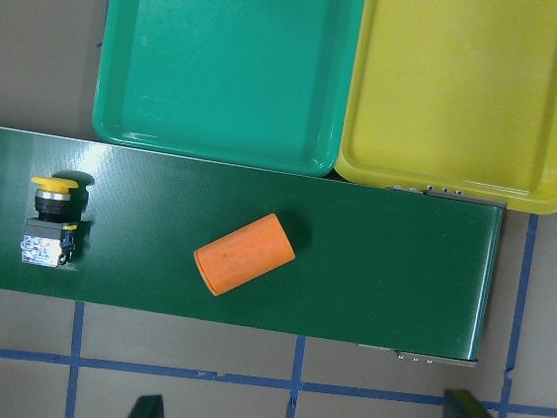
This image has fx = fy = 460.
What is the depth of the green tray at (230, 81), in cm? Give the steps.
Actual span ≈ 24.8 cm
Edges: (102, 54), (348, 89)
Span in pixels = sqrt((348 - 102)^2 + (89 - 54)^2) = 248 px
Depth = focal length * actual span / span in pixels = 460 * 24.8 / 248 = 46.0 cm
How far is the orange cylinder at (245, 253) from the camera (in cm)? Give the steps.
Actual span ≈ 8.0 cm
Edges: (201, 275), (285, 235)
Span in pixels = sqrt((285 - 201)^2 + (275 - 235)^2) = 93 px
Depth = focal length * actual span / span in pixels = 460 * 8.0 / 93 = 39.6 cm
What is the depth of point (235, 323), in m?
0.433
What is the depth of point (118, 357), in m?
0.505
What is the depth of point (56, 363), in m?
0.504
